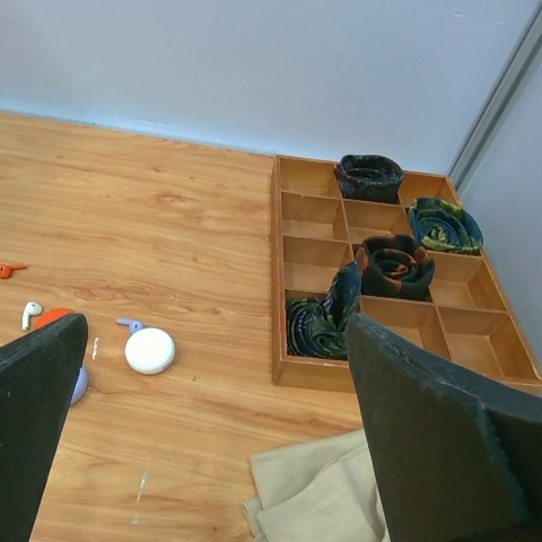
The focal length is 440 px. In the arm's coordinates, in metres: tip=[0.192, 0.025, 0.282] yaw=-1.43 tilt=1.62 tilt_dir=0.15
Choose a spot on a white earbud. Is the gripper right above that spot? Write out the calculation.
White earbud: at (32, 309)
Spot straight below the gripper: (190, 529)
Gap right in the picture: about -0.184 m
Gap up in the picture: about 0.199 m
Picture right, in the arm's axes = (cos(yaw), sin(yaw)) = (cos(-1.43), sin(-1.43)) = (0.140, -0.990)
Picture up, in the arm's axes = (-sin(yaw), cos(yaw)) = (0.990, 0.140)
Move = gap right * picture right + gap up * picture up = -0.184 * (0.140, -0.990) + 0.199 * (0.990, 0.140) = (0.171, 0.210) m
Target = tip + move = (0.192, 0.025) + (0.171, 0.210) = (0.363, 0.235) m
Length of the move = sqrt(0.171^2 + 0.210^2) = 0.271 m
Lined up (within 0.02 m)? 0.271 >= 0.02, so no
